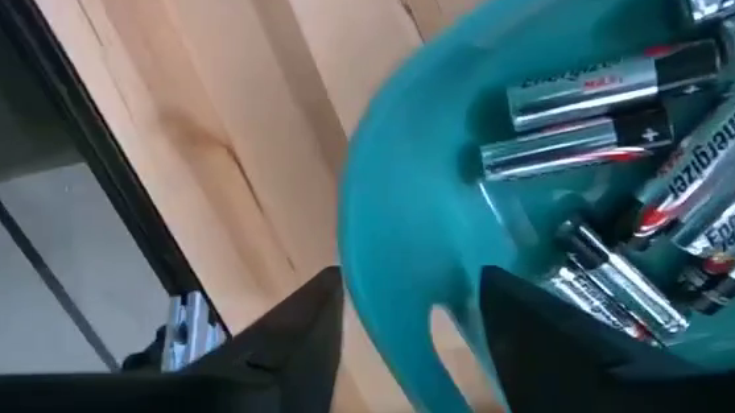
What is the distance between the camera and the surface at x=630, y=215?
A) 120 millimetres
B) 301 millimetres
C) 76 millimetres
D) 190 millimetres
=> A)
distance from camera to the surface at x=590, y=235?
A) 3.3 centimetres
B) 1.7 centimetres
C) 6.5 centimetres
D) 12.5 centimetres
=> D)
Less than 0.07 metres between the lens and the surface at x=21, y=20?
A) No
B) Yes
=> A)
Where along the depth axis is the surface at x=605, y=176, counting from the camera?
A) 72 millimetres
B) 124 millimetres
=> B)
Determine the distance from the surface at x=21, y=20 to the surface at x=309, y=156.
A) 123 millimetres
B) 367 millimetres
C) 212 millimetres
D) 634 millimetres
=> A)
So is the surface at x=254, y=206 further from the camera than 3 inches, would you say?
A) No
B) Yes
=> B)
